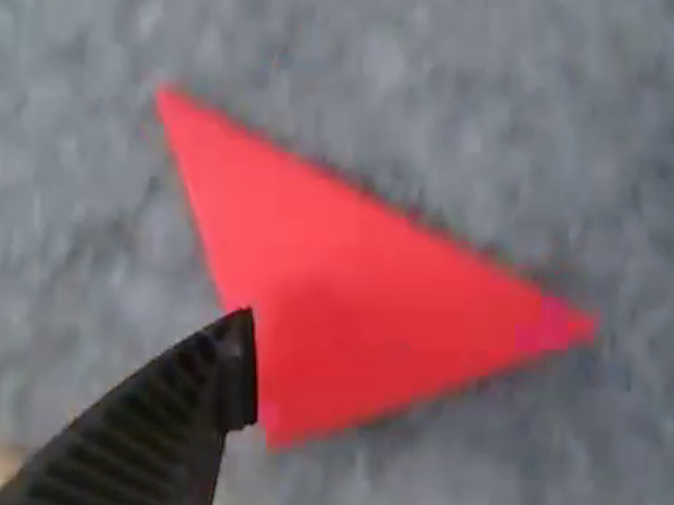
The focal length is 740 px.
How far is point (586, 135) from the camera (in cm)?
15.1
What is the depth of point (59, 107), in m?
0.145
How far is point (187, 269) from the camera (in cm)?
14.7
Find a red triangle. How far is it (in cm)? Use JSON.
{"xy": [379, 315], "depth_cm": 14.7}
